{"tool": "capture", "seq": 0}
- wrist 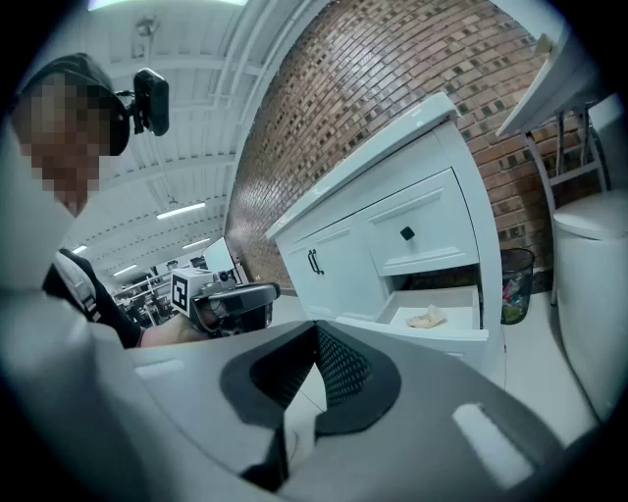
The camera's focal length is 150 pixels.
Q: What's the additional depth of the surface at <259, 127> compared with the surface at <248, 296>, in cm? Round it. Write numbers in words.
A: One hundred twenty-eight centimetres.
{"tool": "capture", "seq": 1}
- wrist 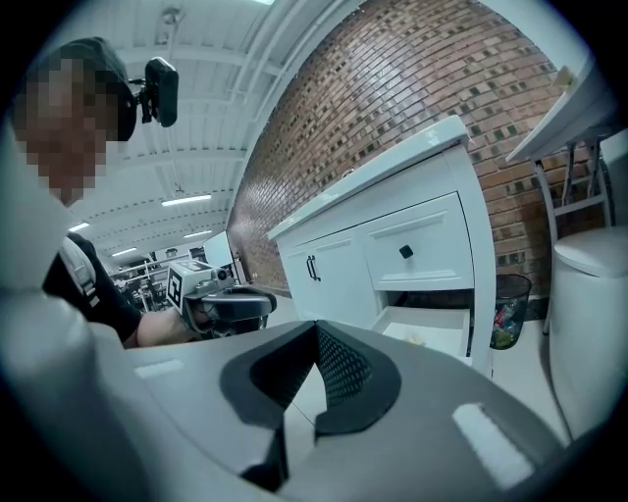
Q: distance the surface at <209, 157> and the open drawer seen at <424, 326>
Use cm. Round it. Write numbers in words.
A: Three hundred thirty-four centimetres.
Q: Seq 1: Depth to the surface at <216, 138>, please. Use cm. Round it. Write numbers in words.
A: One hundred eighty-six centimetres.
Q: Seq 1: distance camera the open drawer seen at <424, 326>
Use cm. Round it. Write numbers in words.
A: Thirty-five centimetres.
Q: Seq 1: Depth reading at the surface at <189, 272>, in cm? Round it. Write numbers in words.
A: Eighteen centimetres.
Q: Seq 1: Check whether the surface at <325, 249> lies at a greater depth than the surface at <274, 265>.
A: No.
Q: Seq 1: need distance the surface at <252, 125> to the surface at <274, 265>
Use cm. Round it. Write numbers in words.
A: Two hundred twenty-seven centimetres.
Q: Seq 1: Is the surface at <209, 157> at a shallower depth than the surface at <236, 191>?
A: Yes.
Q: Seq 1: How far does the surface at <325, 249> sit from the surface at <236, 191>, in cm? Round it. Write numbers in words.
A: Three hundred fifty-two centimetres.
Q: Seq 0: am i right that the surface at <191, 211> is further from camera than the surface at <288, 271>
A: Yes.
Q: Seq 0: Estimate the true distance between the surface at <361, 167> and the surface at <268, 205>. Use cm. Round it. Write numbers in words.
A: One hundred sixty-nine centimetres.
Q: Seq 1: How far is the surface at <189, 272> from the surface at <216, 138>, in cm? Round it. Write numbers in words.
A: Two hundred ninety-two centimetres.
